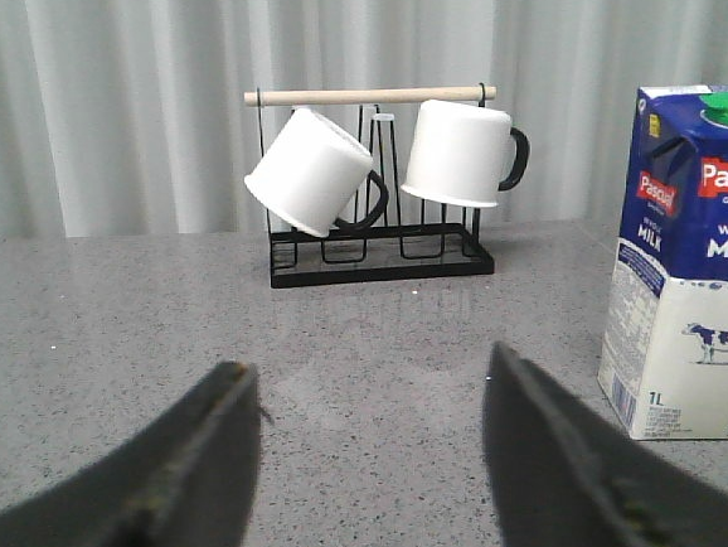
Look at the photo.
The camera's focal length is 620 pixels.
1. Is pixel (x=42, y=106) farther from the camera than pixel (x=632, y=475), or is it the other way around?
Pixel (x=42, y=106)
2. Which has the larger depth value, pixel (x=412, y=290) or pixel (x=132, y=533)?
Pixel (x=412, y=290)
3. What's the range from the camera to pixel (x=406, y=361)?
48.1 cm
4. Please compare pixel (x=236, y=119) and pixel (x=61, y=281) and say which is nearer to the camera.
Pixel (x=61, y=281)
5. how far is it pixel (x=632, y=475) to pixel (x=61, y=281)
65.5 cm
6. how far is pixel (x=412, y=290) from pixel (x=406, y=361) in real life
13.4 cm
